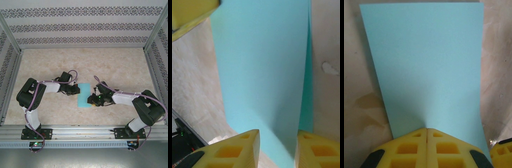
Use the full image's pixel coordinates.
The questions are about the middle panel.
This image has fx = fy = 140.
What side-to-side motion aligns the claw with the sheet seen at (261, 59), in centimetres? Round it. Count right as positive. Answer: -1
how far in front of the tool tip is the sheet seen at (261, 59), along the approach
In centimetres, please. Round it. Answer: 3
